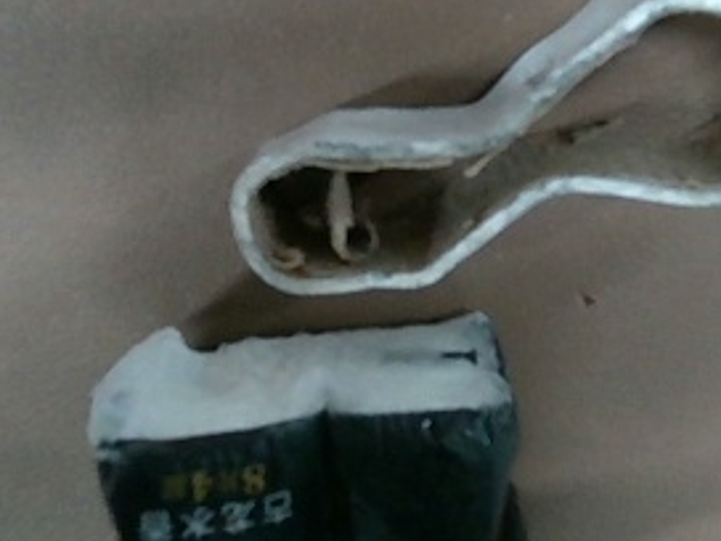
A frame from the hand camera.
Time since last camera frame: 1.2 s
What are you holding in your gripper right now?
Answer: I can't see my gripper in this view, and nothing appears to be held.
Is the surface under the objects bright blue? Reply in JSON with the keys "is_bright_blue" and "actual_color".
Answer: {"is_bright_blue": false, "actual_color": "brownish"}
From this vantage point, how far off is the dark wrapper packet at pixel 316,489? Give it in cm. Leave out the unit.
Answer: 12.2
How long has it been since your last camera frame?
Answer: 1.2 s
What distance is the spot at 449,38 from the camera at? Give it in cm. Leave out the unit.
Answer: 12.6
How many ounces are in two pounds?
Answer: 32 ounces
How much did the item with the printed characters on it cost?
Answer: I can't tell its price from the photo.
